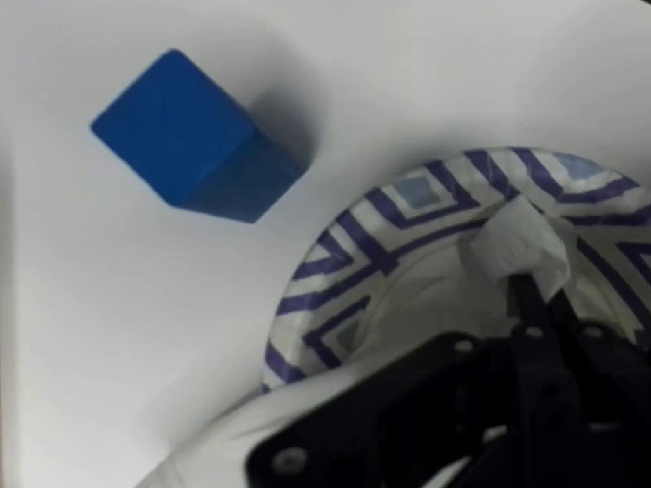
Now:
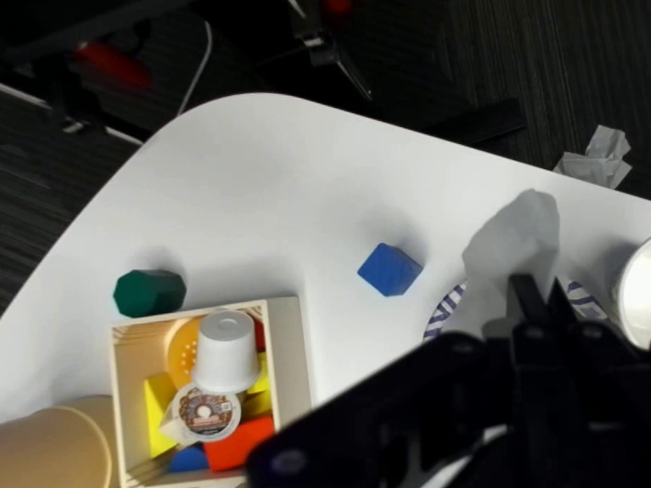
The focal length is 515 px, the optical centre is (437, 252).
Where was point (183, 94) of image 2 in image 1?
out of view
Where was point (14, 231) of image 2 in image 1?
out of view
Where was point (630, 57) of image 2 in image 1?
out of view
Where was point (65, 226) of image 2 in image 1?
out of view
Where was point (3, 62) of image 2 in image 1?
out of view
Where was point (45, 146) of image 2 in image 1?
out of view
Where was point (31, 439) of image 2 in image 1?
out of view
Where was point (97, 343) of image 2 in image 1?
out of view
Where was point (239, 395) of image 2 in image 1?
out of view
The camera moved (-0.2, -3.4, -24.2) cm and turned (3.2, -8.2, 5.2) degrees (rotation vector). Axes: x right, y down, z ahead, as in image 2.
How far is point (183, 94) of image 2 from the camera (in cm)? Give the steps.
Same point in image 1: out of view, so can't triangulate
Depth by eye ~ 130.5 cm
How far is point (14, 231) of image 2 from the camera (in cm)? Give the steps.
Same point in image 1: out of view, so can't triangulate
Depth by eye ~ 134.4 cm
